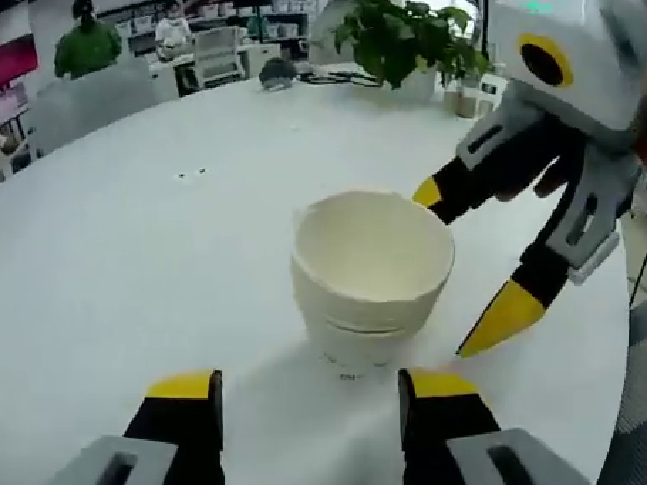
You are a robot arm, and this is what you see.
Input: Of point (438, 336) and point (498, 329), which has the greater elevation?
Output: point (498, 329)
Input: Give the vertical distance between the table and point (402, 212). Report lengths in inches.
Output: 4.4
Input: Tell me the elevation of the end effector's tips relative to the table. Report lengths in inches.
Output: 3.3
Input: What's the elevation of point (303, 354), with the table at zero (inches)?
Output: 0.0
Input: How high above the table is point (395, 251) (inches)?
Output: 3.8
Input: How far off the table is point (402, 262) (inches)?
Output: 3.7
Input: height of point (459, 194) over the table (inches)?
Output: 4.4
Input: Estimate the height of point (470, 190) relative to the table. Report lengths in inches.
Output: 4.5
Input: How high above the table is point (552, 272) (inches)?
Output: 4.6
